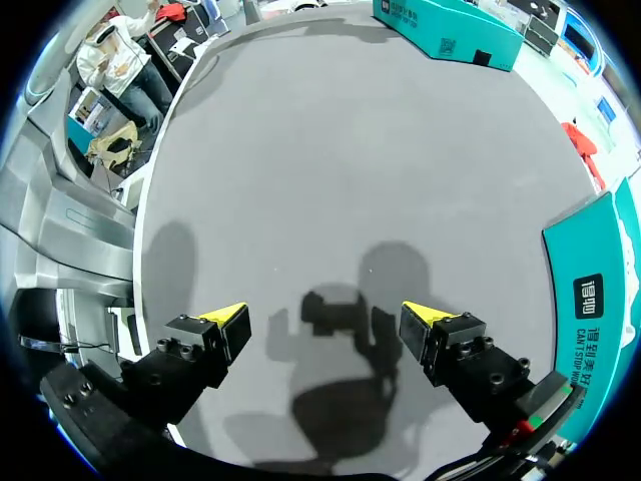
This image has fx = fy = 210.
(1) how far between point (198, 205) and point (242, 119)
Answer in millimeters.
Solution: I get 160 millimeters.
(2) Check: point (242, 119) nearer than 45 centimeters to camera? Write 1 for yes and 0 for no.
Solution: 1
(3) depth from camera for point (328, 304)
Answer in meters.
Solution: I'd estimate 0.203 meters.
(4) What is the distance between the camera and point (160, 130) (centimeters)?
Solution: Looks like 37.0 centimeters.
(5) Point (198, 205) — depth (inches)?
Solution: The camera is 10.4 inches from point (198, 205).
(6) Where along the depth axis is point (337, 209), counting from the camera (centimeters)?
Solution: I'd say 23.0 centimeters.
